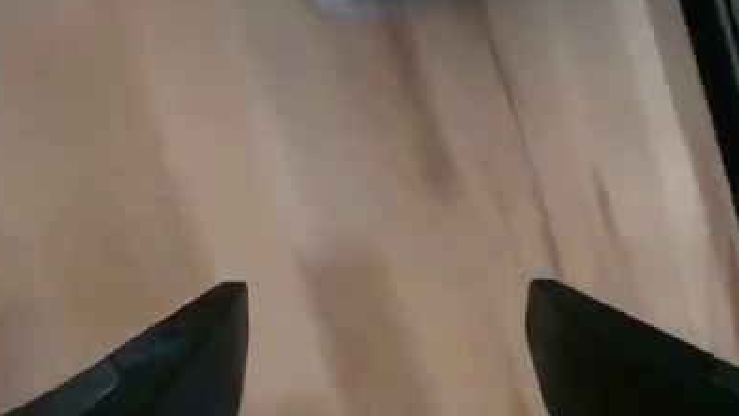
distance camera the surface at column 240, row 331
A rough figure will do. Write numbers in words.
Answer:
nine centimetres
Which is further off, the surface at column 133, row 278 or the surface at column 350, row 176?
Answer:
the surface at column 350, row 176
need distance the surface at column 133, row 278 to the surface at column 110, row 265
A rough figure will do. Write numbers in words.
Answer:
one centimetre
